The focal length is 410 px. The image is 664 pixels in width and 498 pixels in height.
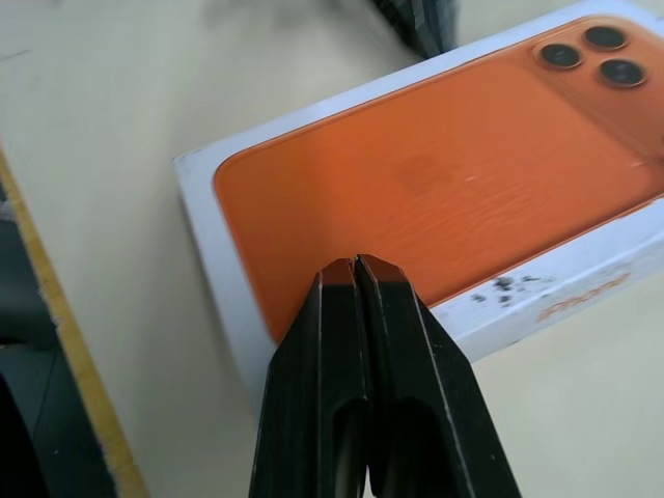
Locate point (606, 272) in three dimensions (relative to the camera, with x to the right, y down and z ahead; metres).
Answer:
(0.069, 0.006, 0.100)

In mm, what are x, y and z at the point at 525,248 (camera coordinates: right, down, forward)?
(50, 0, 102)

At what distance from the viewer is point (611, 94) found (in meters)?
0.13

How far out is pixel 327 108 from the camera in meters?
0.13

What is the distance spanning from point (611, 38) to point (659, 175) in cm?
6.3

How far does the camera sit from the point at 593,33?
0.470ft

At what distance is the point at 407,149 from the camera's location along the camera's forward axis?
12.3 cm

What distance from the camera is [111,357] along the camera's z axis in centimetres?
13.1

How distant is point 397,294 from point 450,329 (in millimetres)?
29

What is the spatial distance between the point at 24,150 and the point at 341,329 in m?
0.18

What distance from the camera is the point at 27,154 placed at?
0.585 ft

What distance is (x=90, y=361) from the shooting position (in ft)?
0.43

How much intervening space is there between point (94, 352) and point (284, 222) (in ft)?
0.26

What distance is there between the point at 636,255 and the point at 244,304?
97 mm

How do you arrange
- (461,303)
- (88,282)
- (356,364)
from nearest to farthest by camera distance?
(356,364)
(461,303)
(88,282)

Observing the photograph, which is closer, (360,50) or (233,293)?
(233,293)

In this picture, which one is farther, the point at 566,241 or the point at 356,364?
the point at 566,241

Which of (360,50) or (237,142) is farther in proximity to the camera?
(360,50)

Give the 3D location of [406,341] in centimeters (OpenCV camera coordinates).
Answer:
(1.2, 1.5, 6.4)

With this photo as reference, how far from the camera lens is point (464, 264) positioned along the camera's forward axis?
102 millimetres

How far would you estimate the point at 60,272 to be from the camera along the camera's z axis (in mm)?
150

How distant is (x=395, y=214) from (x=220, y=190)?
0.05m

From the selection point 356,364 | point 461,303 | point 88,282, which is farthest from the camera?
point 88,282
